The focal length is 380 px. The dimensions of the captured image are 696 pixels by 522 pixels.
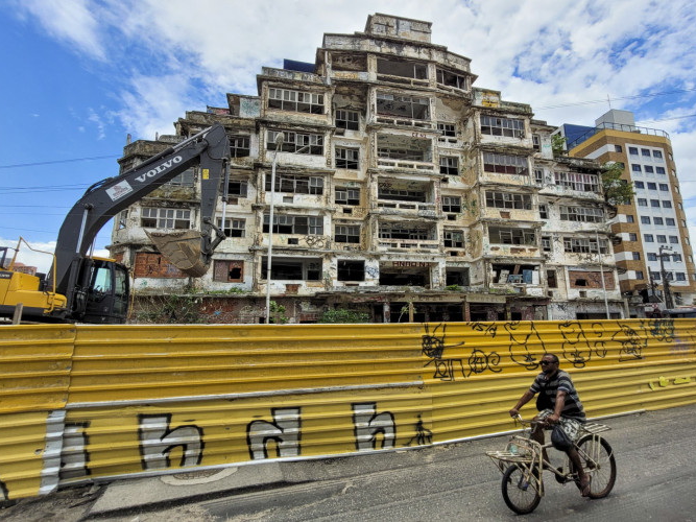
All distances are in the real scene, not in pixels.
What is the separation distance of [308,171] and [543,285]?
19054 mm

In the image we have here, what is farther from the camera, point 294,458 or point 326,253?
point 326,253

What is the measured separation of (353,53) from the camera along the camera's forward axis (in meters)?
28.2

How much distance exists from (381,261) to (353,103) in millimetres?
12549

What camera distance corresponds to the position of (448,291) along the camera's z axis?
22.7 m

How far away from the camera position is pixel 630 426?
7245 mm

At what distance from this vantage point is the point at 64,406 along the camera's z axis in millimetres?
4923

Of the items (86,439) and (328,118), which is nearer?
(86,439)

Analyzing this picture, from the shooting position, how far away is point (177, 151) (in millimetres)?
11803

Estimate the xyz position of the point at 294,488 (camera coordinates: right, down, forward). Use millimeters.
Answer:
(-679, 2920, 4961)

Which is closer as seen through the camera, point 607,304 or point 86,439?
point 86,439

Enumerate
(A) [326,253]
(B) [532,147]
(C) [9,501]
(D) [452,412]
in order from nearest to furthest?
1. (C) [9,501]
2. (D) [452,412]
3. (A) [326,253]
4. (B) [532,147]

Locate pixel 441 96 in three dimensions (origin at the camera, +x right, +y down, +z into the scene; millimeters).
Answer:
(7246, -12644, 29132)

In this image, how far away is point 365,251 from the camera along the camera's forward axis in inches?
1012

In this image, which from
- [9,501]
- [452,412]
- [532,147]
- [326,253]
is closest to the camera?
[9,501]

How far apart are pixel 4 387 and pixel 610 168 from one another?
42.6 metres

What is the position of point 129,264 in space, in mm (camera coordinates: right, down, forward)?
(-13196, 216, 23813)

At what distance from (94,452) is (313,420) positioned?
110 inches

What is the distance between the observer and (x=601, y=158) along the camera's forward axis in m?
51.1

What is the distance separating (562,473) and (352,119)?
28145mm

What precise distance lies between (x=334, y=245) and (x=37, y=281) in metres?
17.7

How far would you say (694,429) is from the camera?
6.91m

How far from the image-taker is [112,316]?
11777 mm
